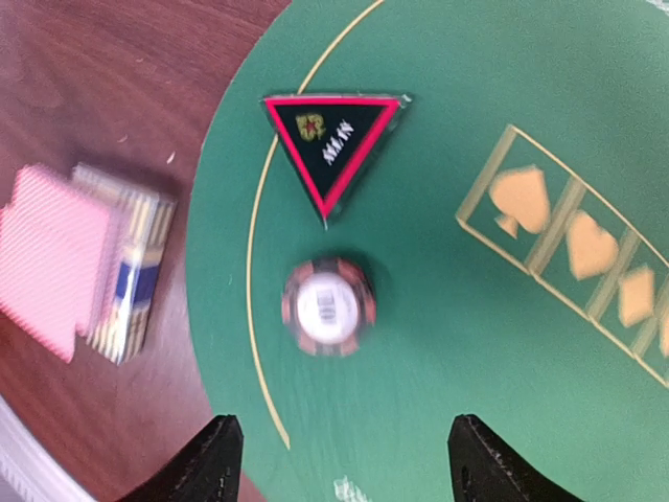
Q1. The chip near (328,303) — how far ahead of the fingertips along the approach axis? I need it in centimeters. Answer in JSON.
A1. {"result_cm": 6.3}

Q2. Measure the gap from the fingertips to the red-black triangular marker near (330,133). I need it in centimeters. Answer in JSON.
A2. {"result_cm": 11.7}

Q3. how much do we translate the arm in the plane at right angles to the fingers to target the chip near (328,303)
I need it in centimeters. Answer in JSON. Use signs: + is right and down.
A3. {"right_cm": -0.6, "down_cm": -0.7}

